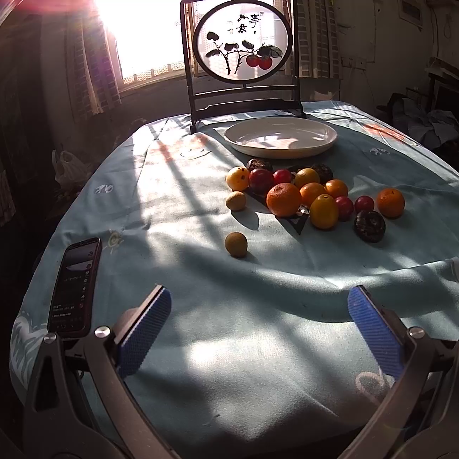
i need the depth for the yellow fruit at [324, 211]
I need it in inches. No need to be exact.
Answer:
About 10 in from the camera.
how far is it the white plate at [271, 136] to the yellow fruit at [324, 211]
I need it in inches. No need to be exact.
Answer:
About 13 in apart.
